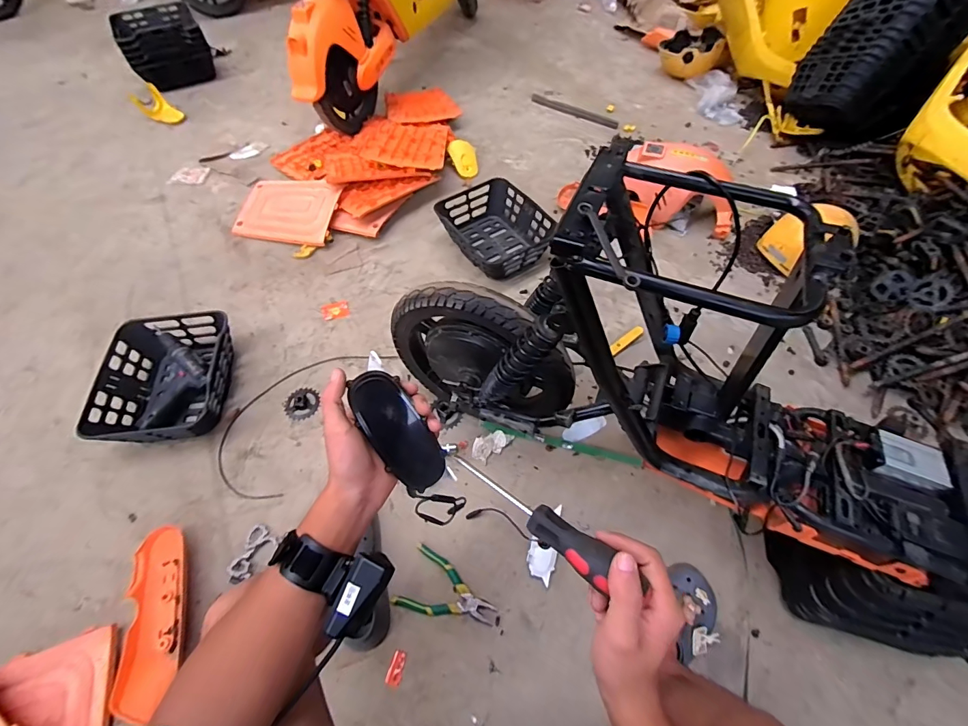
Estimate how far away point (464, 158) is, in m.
1.518
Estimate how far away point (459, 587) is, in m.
0.805
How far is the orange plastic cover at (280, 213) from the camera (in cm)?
137.6
